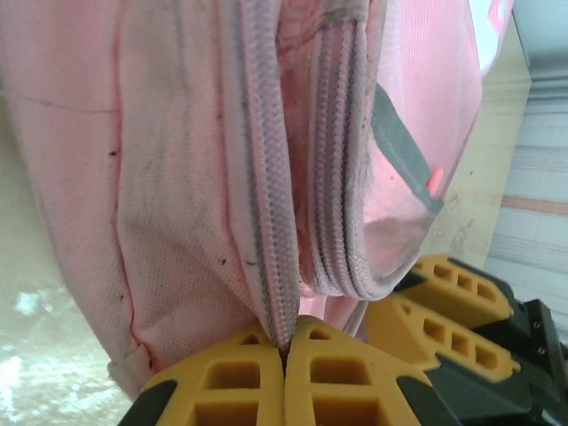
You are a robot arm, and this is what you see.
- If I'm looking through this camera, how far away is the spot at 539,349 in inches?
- Depth: 6.5 inches.
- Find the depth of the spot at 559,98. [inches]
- I'd say 26.9 inches.
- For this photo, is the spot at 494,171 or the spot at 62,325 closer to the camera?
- The spot at 62,325 is nearer the lens.
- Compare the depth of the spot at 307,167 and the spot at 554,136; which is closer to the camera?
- The closer one is the spot at 307,167.
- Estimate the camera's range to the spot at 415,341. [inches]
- 5.8 inches.
